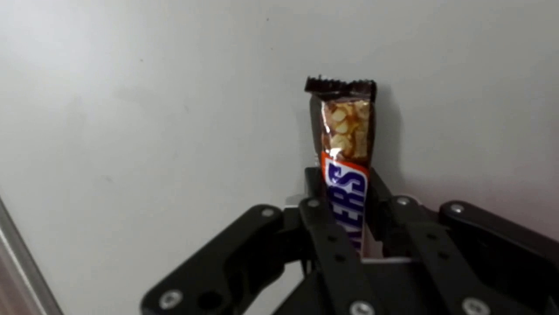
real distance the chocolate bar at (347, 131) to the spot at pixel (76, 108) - 5.8 in
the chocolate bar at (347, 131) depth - 5.7 in
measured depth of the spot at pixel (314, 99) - 6.0 in
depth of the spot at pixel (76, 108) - 7.0 in
